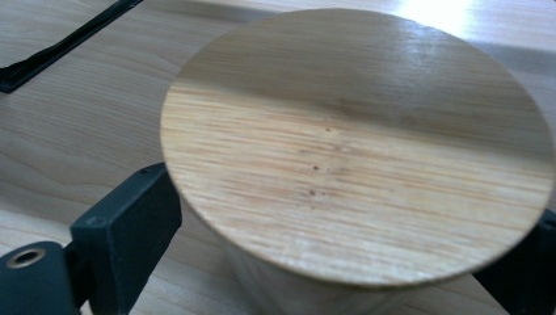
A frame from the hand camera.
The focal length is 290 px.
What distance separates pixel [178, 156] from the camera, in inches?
2.7 inches
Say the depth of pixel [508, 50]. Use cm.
25.9 centimeters
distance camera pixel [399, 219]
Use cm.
6.9 centimeters
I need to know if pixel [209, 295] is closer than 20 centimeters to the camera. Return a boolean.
True
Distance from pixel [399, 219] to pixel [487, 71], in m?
0.051 meters
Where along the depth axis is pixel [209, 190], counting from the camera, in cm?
6.5 centimeters
